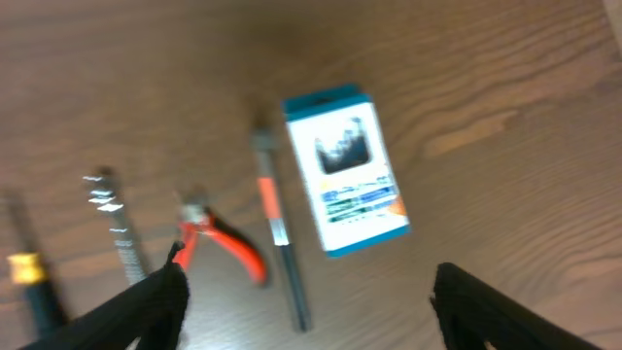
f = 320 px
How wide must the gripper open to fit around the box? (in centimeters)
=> about 7.7cm
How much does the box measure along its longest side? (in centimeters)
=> about 14.9cm
